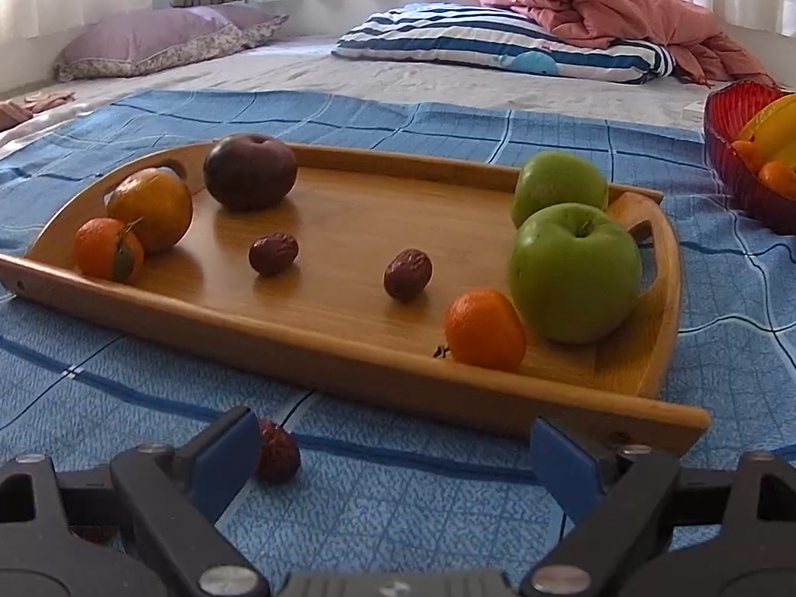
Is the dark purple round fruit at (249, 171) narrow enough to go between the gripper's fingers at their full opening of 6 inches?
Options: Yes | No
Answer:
Yes
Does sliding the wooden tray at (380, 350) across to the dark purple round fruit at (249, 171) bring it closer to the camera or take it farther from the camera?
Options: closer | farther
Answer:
farther
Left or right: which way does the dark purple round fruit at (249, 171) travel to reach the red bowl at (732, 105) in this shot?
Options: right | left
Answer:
right
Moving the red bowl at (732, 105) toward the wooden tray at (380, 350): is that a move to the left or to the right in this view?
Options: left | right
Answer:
left
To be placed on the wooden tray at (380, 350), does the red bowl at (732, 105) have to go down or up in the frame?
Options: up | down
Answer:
down
